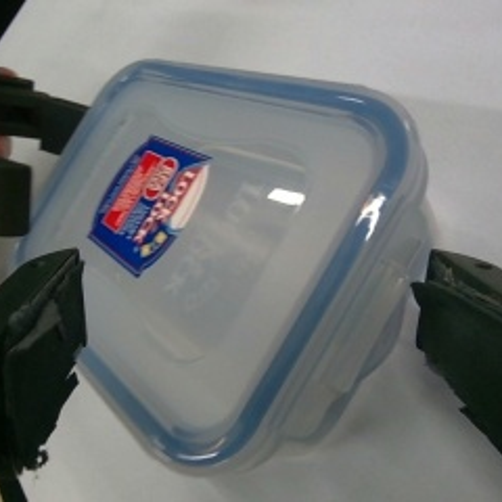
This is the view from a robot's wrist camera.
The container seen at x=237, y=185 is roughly 127 mm across.
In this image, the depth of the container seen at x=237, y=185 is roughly 110 mm.
